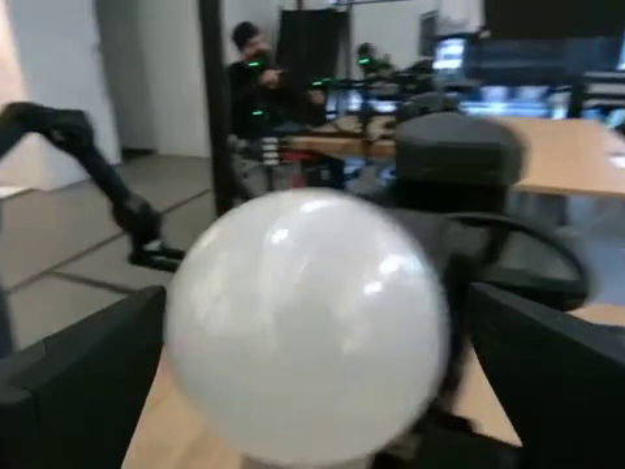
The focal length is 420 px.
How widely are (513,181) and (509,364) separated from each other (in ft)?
0.417

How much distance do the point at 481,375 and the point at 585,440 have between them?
64.3 cm

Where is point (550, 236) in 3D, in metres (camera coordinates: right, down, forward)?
(0.103, 0.001, 0.189)

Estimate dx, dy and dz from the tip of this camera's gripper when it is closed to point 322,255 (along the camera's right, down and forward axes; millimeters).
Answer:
(-2, -13, -19)

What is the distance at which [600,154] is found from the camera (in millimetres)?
2184

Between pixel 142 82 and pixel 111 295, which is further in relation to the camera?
pixel 142 82

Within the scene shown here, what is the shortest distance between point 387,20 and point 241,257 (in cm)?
406.1

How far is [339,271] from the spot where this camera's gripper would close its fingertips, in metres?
0.022

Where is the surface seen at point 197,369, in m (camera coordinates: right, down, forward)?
(-0.025, 0.029, 0.091)

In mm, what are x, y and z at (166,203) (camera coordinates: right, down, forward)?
(-1423, -297, 4024)

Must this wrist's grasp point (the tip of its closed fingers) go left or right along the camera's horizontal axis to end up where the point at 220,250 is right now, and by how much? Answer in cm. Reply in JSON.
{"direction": "left", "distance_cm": 2.5}

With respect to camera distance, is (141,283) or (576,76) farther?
(576,76)

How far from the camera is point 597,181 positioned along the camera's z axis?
171.0 centimetres

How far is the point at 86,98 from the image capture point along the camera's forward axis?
476.9 centimetres

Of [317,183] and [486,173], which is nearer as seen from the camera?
[486,173]

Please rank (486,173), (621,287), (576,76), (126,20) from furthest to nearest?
(126,20) → (576,76) → (621,287) → (486,173)

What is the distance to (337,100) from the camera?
287.8cm

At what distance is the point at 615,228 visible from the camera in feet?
10.951

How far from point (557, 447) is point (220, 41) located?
2.566 ft

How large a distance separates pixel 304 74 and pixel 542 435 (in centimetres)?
288.7

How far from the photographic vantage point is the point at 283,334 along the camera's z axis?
0.287 feet

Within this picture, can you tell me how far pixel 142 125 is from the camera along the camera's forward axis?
5401 mm

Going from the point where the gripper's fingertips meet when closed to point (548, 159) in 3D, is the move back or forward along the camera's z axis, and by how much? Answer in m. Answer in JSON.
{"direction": "forward", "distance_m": 1.960}

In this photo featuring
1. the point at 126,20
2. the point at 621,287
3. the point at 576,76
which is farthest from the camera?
the point at 126,20

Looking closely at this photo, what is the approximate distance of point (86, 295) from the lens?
8.583ft

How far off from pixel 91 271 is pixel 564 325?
10.677 ft

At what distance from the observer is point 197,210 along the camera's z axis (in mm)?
3853
